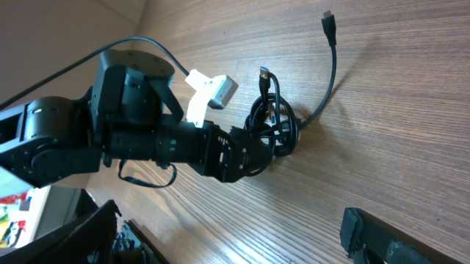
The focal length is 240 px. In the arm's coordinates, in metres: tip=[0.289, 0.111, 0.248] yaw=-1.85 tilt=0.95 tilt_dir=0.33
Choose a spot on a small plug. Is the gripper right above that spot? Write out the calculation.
Small plug: pixel (328, 23)
Going straight down, the gripper lands at: (368, 210)
Gap right in the image ≈ 0.000 m
Gap up in the image ≈ 0.232 m
Image right, in the arm's axes = (cos(yaw), sin(yaw)) = (cos(-1.85), sin(-1.85)) = (-0.276, -0.961)
Image up, in the arm's axes = (-sin(yaw), cos(yaw)) = (0.961, -0.276)
Move = gap right × image right + gap up × image up = 0.000 × (-0.276, -0.961) + 0.232 × (0.961, -0.276) = (0.223, -0.064) m
Goal = tip + move = (0.289, 0.111) + (0.223, -0.064) = (0.512, 0.047) m
Length of the move = √(0.223² + (-0.064)²) = 0.232 m
Lined up (within 0.02 m)? 0.232 ≥ 0.02, so no
